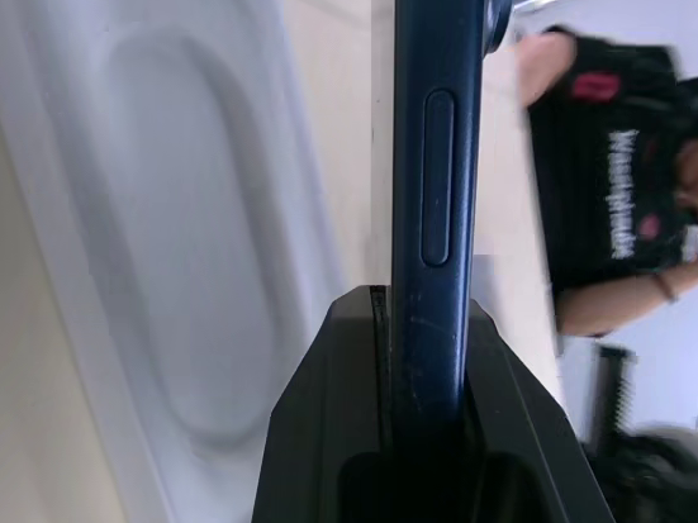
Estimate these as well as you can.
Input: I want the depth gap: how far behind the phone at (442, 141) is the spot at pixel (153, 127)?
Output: 8.6 cm
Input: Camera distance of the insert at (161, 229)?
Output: 14.4 cm
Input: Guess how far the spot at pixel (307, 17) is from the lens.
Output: 21.2 cm
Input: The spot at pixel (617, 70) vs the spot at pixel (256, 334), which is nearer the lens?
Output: the spot at pixel (256, 334)
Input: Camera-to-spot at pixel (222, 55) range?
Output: 16.9 cm
